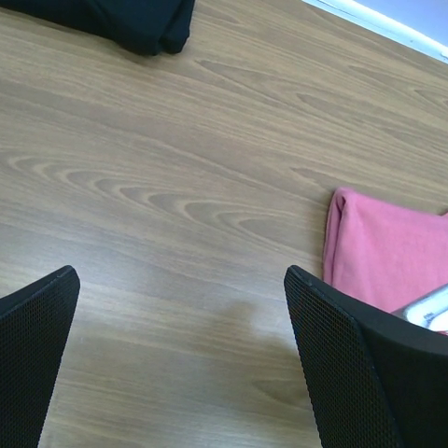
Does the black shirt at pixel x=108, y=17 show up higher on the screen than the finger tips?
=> yes
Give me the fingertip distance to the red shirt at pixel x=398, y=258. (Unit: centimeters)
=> 31.0 centimeters
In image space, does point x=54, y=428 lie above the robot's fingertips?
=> no
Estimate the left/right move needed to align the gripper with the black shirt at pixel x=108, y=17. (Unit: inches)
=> 2.9 inches to the left
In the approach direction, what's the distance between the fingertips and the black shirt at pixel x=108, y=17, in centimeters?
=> 29.0 centimeters
